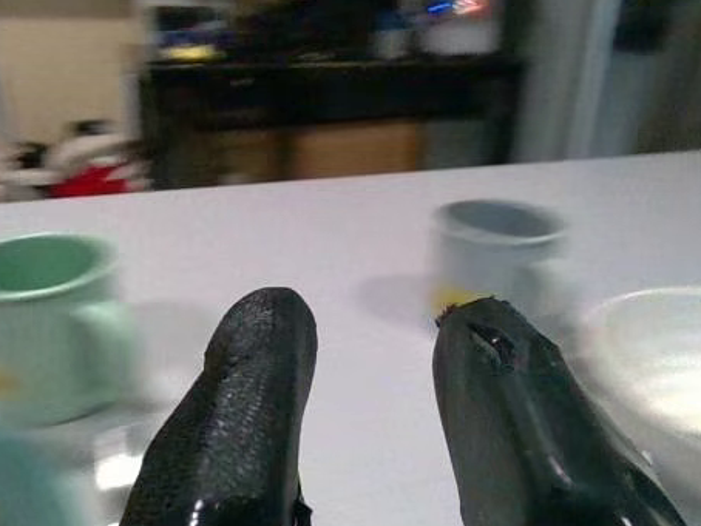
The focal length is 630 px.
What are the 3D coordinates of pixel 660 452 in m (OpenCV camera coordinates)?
(0.124, 0.077, 0.256)

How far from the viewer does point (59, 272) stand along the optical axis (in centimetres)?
34.0

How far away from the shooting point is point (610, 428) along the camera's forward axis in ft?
0.222

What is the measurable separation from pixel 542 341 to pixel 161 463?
0.159 feet

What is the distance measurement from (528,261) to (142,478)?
1.095 feet

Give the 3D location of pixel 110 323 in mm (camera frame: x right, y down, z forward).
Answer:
(-118, 30, 302)

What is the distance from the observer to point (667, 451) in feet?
0.826

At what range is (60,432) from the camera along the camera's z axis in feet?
0.986

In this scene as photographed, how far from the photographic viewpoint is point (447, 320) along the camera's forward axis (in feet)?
0.312

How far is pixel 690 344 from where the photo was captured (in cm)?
35.1

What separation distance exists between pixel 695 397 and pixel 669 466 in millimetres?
90

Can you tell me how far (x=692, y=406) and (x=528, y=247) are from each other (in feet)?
0.384

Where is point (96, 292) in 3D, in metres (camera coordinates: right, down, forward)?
(-0.125, 0.015, 0.304)

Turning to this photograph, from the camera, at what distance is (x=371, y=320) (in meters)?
0.420

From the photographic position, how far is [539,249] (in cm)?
37.1

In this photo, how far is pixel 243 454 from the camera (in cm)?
6.1

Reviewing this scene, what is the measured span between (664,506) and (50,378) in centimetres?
30.0
